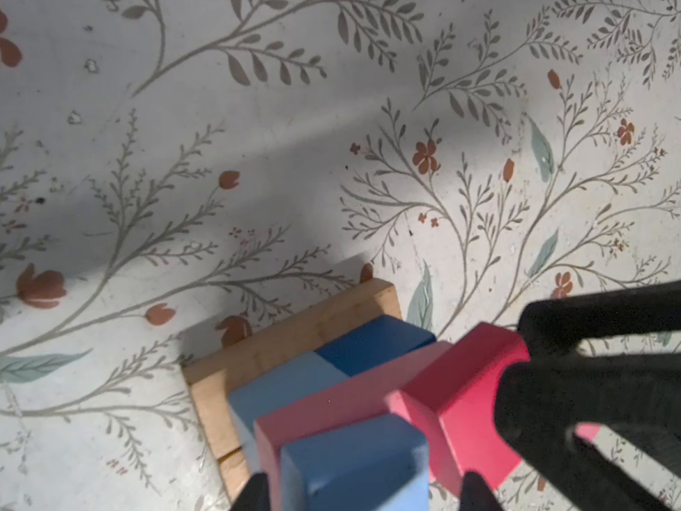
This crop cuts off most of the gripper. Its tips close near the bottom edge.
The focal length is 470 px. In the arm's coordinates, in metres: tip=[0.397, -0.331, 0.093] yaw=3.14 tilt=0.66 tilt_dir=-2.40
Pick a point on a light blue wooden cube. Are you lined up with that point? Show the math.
Light blue wooden cube: pixel (355, 471)
Spot straight below the gripper: (355, 500)
Offset right in the picture ~ 0.000 m
Offset up in the picture ~ 0.005 m
Picture right, in the arm's axes = (cos(yaw), sin(yaw)) = (cos(3.14), sin(3.14)) = (-1.000, 0.002)
Picture up, in the arm's axes = (-sin(yaw), cos(yaw)) = (-0.002, -1.000)
Move = offset right * picture right + offset up * picture up = 0.000 * (-1.000, 0.002) + 0.005 * (-0.002, -1.000) = (0.000, -0.005) m
New position = tip + move = (0.397, -0.331) + (0.000, -0.005) = (0.397, -0.336) m
Length of the move = sqrt(0.000**2 + (-0.005)**2) = 0.005 m
Lined up (within 0.02 m)? 0.005 < 0.02, so yes
